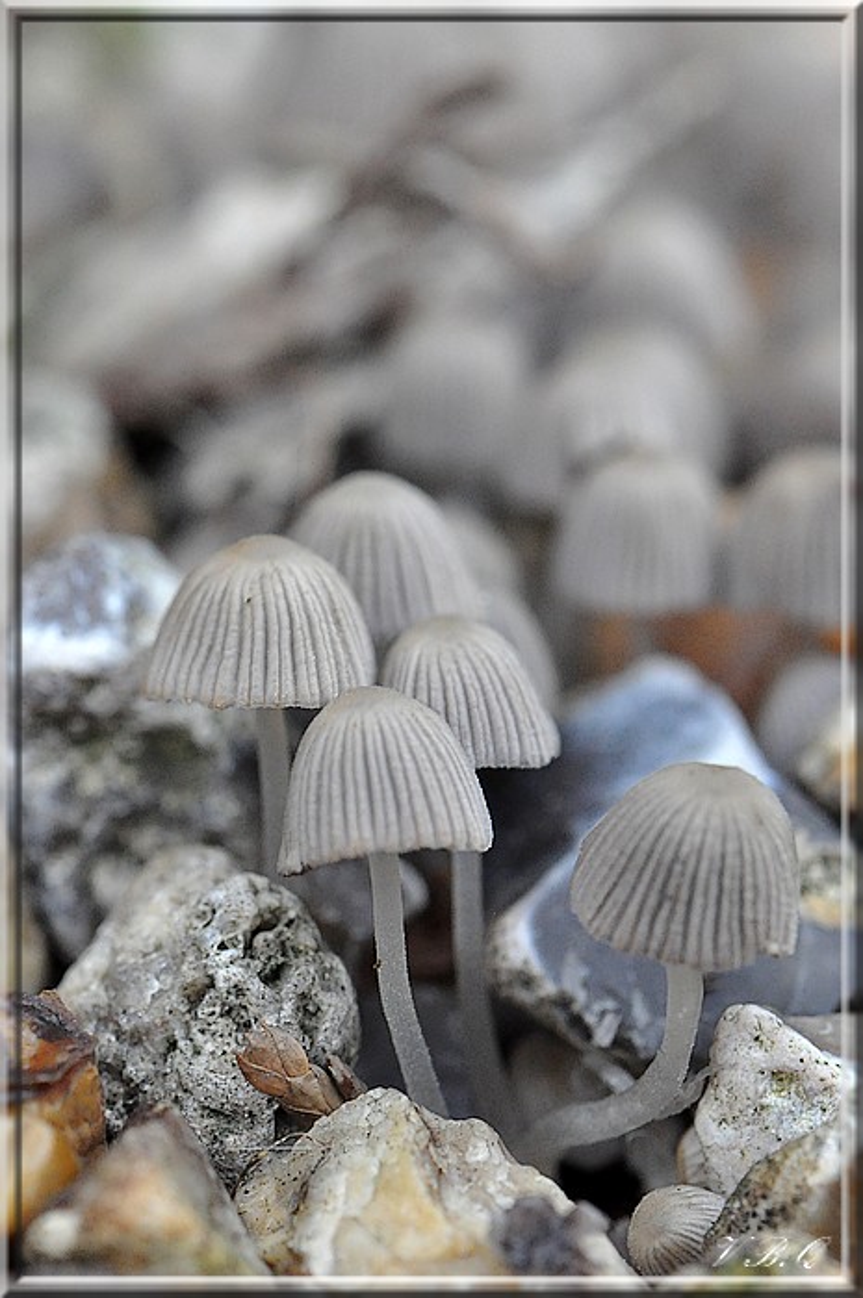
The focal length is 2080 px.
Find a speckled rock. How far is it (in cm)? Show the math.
Position in the image: (114, 737)
Endpoints: (88, 941), (99, 533)
Size in the image = √((99 - 88)² + (941 - 533)²) = 408 px
Actual size ≈ 2.3 cm
Depth = focal length · actual size / size in the image = 2080 · 2.3 / 408 = 11.7 cm
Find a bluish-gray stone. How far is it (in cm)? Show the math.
Position in the image: (557, 831)
Endpoints: (628, 1061), (643, 661)
Size in the image = √((643 - 628)² + (1061 - 661)²) = 400 px
Actual size ≈ 2.2 cm
Depth = focal length · actual size / size in the image = 2080 · 2.2 / 400 = 11.4 cm
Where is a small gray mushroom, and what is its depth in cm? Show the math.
Position in the image: (489, 740)
Endpoints: (466, 618), (507, 1137)
Size in the image = √((507 - 466)² + (1137 - 618)²) = 521 px
Actual size ≈ 2.5 cm
Depth = focal length · actual size / size in the image = 2080 · 2.5 / 521 = 10.0 cm
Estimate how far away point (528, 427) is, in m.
0.153
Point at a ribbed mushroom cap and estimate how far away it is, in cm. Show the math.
Position in the image: (260, 631)
Endpoints: (153, 648), (362, 618)
Size in the image = √((362 - 153)² + (648 - 618)²) = 211 px
Actual size ≈ 1.0 cm
Depth = focal length · actual size / size in the image = 2080 · 1.0 / 211 = 9.9 cm
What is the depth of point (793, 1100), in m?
0.095
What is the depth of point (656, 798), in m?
0.090
